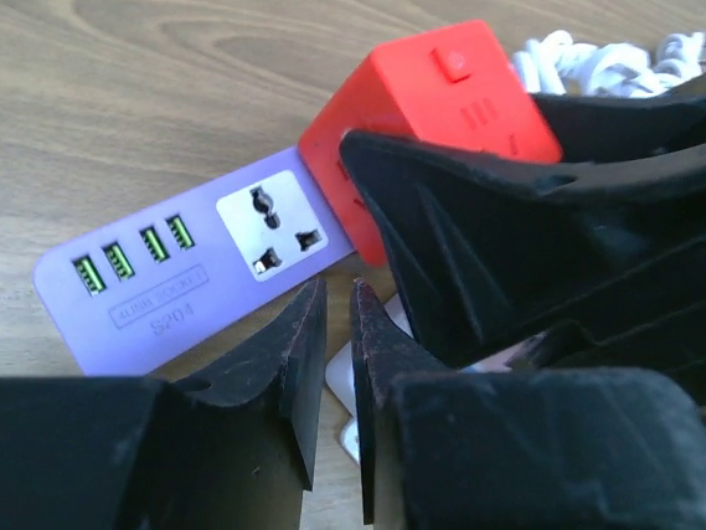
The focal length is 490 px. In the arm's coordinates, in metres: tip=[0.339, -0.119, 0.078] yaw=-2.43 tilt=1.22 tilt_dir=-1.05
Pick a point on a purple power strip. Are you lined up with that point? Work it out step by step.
Purple power strip: pixel (123, 324)
Where the gripper would land, going straight down: (274, 316)
Error right in the picture ≈ -0.059 m
Error up in the picture ≈ -0.009 m
Picture right, in the arm's axes = (cos(yaw), sin(yaw)) = (cos(-2.43), sin(-2.43)) = (-0.757, -0.653)
Picture up, in the arm's axes = (-sin(yaw), cos(yaw)) = (0.653, -0.757)
Move = error right · picture right + error up · picture up = -0.059 · (-0.757, -0.653) + (-0.009) · (0.653, -0.757) = (0.039, 0.045) m
Goal = tip + move = (0.339, -0.119) + (0.039, 0.045) = (0.378, -0.074) m
Length of the move = √(0.039² + 0.045²) = 0.060 m
Lined up (within 0.02 m)? 0.060 ≥ 0.02, so no
